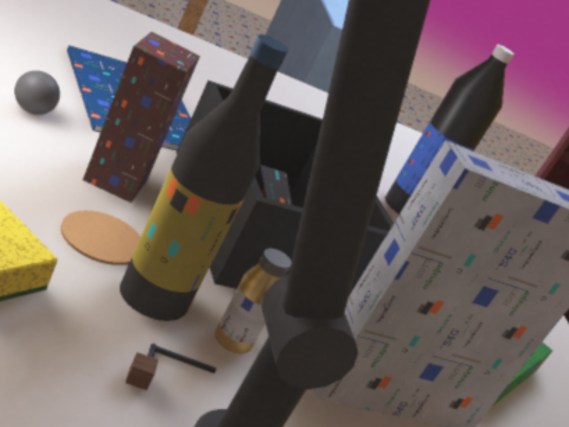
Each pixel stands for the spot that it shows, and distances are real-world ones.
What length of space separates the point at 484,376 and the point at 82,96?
2.257 ft

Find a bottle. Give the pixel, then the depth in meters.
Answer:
[202, 194], 0.742 meters

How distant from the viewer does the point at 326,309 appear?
0.569 meters

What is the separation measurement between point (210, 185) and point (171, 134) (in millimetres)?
451

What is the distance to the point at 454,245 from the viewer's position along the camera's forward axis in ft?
2.409

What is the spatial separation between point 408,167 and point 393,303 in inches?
22.98

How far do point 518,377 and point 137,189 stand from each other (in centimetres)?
52.2

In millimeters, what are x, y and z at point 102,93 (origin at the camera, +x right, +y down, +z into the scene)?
(-265, -174, 1177)

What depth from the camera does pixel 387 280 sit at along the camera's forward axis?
2.479ft

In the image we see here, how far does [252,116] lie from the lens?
0.731 m

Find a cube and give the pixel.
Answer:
[142, 370]

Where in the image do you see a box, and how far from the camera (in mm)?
(141, 116), 928 mm

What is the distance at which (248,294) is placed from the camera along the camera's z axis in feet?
2.596

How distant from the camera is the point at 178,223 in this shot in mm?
759

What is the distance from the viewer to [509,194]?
71.2 centimetres

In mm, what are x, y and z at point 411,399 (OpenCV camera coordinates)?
(137, 201, 839)

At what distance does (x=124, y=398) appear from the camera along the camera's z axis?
700 millimetres
